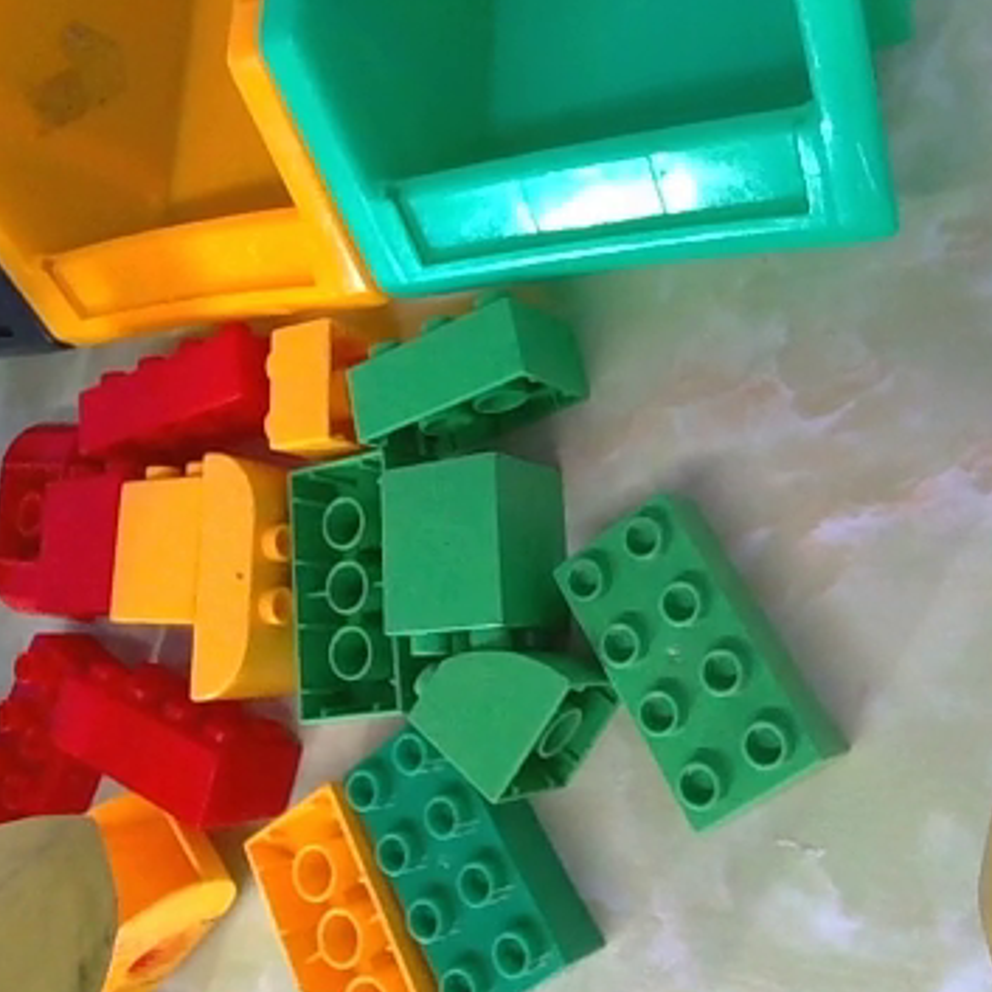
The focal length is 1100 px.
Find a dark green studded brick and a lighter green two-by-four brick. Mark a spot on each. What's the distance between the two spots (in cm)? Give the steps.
Dark green studded brick: pixel (473, 878), depth ~ 24.0 cm
Lighter green two-by-four brick: pixel (703, 658), depth ~ 21.9 cm
Difference in the image plane ~ 7.1 cm
Depth difference = 24.0 - 21.9 = 2.1 cm
Total distance = sqrt(difference in the image plane**2 + depth difference**2) = sqrt(7.1**2 + 2.1**2) = 7.4 cm
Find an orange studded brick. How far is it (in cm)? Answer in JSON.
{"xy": [344, 934], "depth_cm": 25.9}
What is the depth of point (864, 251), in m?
0.241
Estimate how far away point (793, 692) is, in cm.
21.9
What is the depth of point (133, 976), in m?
0.287
